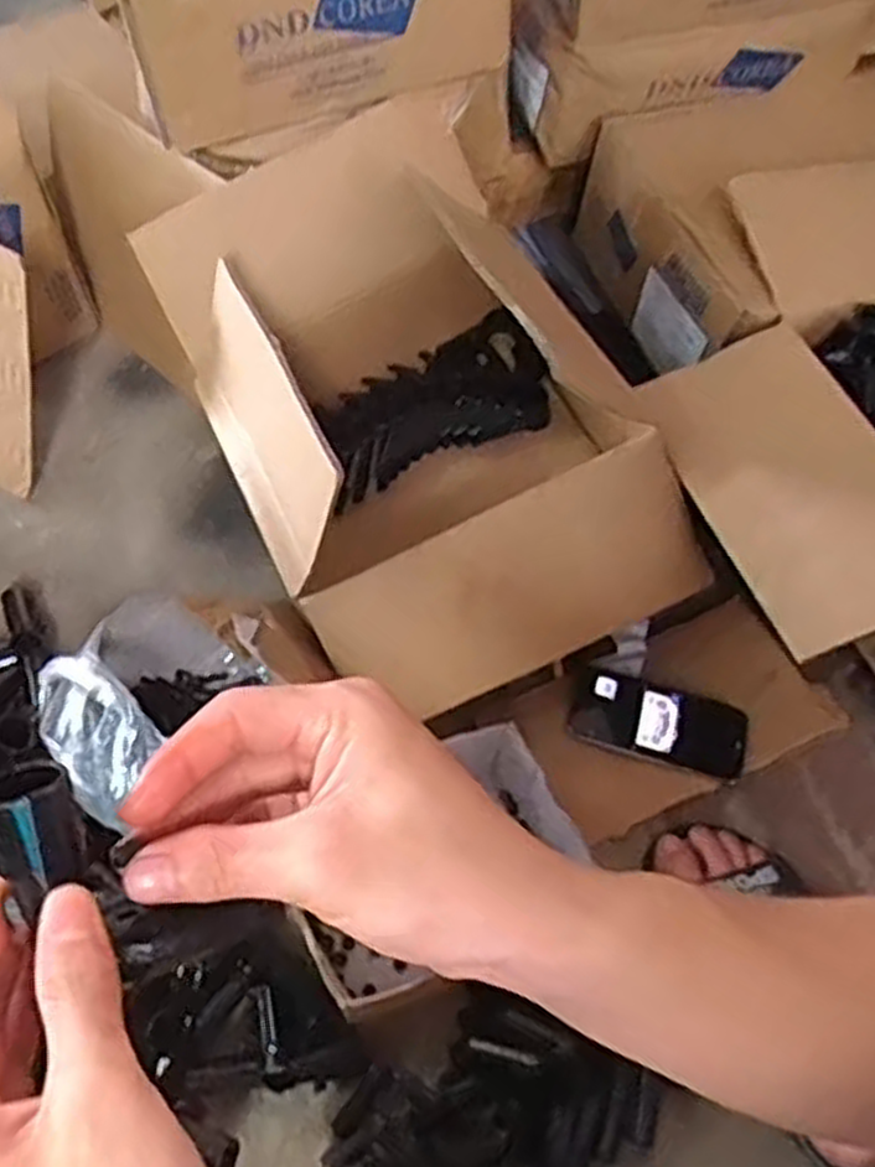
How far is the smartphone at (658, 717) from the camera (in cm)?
82.9
